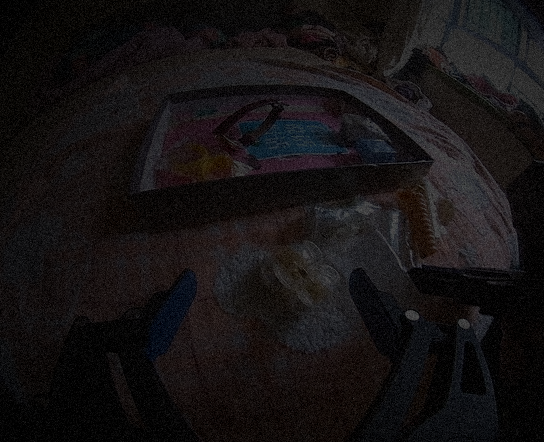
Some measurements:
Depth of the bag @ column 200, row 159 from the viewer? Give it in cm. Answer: The bag @ column 200, row 159 sits about 17.4 cm away.
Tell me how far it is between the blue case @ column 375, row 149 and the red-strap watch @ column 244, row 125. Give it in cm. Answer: It's about 15.8 cm.
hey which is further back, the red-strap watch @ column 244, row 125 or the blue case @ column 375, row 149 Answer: I'd go with the red-strap watch.
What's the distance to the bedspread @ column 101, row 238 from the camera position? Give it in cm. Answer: Maybe 13.0 cm.
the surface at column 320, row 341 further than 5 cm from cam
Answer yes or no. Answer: Yes
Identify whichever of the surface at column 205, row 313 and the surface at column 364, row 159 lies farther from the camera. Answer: The surface at column 364, row 159 is further away.
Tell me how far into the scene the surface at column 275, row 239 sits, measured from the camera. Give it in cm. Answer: Roughly 15.2 cm.
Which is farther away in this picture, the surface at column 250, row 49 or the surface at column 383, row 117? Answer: The more distant is the surface at column 250, row 49.
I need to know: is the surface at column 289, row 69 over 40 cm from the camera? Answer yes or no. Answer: Yes
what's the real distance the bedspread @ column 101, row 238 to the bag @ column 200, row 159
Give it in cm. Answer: It's about 11.2 cm.
